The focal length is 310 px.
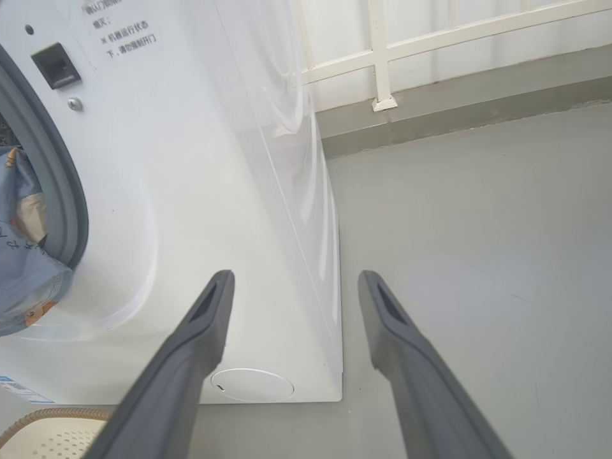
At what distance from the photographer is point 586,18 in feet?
2.579

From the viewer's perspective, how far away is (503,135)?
763 mm

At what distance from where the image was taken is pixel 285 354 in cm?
31.0

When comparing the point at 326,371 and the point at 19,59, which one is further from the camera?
the point at 326,371

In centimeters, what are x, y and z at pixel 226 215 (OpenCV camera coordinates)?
(-5.1, -0.9, 20.1)

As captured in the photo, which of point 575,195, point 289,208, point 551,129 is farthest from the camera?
point 551,129

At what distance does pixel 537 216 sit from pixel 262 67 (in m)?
0.555

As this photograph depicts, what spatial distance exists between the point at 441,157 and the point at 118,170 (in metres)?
0.731

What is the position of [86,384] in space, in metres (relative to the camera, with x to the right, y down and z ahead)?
(-0.308, 0.218, 0.411)

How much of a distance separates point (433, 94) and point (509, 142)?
25.3 cm

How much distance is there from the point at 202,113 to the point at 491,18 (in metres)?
0.905

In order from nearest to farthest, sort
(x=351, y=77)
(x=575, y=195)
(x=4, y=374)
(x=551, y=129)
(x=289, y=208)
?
(x=289, y=208), (x=4, y=374), (x=575, y=195), (x=551, y=129), (x=351, y=77)

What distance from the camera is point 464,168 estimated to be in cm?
71.2

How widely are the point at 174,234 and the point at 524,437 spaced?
16.09 inches

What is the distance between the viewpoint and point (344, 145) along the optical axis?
86.9cm

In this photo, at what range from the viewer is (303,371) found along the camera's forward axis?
332mm

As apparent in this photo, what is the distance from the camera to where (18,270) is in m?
0.251

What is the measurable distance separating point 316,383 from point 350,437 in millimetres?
95

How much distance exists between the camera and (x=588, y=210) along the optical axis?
54.0 cm

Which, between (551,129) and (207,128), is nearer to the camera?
(207,128)

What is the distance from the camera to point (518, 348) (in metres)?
0.403

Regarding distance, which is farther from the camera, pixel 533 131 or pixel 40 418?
pixel 533 131

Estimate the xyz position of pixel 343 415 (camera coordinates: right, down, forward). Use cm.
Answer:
(4.9, 23.8, 39.8)
